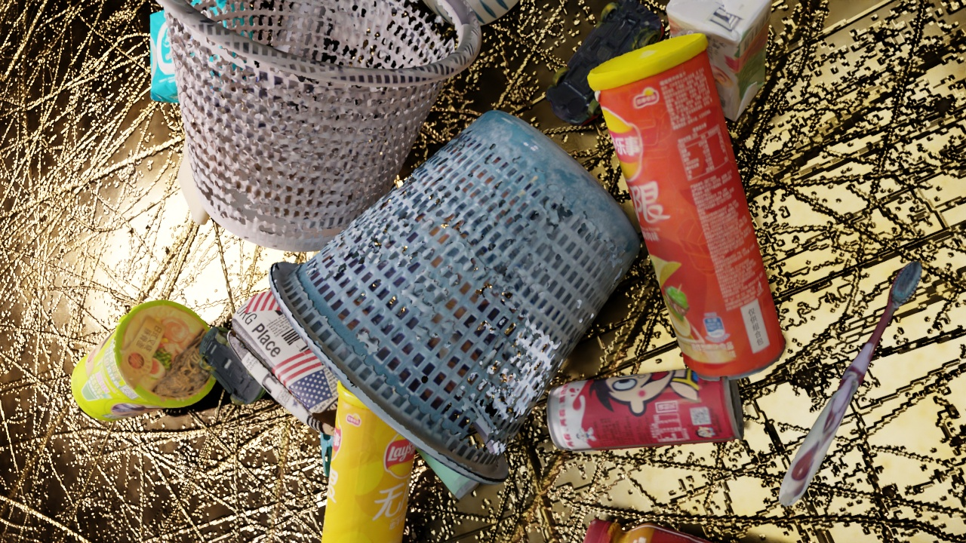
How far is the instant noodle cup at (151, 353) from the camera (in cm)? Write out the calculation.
Edge pixels: (71, 378), (215, 379)
True size across the line of sight ≈ 14.9 cm
Size in the image = √((215 − 71)² + (379 − 378)²) = 144 px
Focal length ≈ 690 px
Distance = focal length × true size ÷ size in the image = 690 × 14.9 ÷ 144 = 71.4 cm
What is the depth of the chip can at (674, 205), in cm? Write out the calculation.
Edge pixels: (646, 45), (731, 378)
True size across the line of sight ≈ 22.1 cm
Size in the image = √((731 − 646)² + (378 − 45)²) = 344 px
Distance = focal length × true size ÷ size in the image = 690 × 22.1 ÷ 344 = 44.3 cm
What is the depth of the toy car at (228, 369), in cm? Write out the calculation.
Edge pixels: (207, 331), (252, 402)
True size across the line of sight ≈ 8.5 cm
Size in the image = √((252 − 207)² + (402 − 331)²) = 84 px
Distance = focal length × true size ÷ size in the image = 690 × 8.5 ÷ 84 = 69.8 cm
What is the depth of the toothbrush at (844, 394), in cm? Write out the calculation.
Edge pixels: (920, 263), (782, 505)
True size across the line of sight ≈ 18.7 cm
Size in the image = √((920 − 782)² + (505 − 263)²) = 279 px
Distance = focal length × true size ÷ size in the image = 690 × 18.7 ÷ 279 = 46.2 cm
